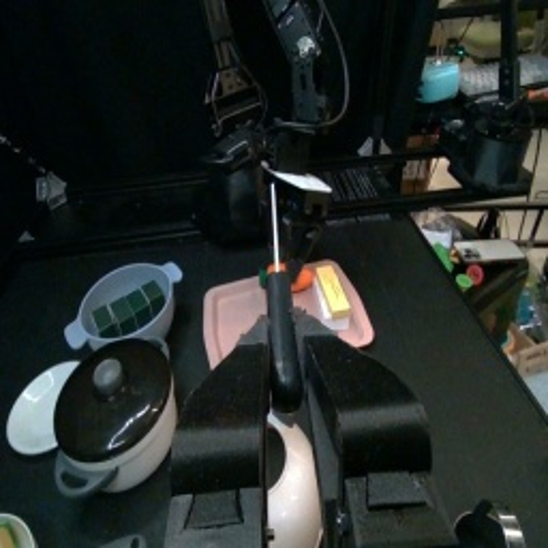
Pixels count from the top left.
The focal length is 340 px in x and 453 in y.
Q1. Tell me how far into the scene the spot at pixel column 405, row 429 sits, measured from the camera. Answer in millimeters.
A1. 71 millimeters

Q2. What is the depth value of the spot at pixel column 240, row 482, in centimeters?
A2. 7.1 centimeters

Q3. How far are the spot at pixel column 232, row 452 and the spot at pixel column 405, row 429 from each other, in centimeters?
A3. 3.7 centimeters

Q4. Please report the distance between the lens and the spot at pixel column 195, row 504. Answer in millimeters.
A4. 70 millimeters

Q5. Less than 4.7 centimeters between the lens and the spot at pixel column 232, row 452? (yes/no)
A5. No

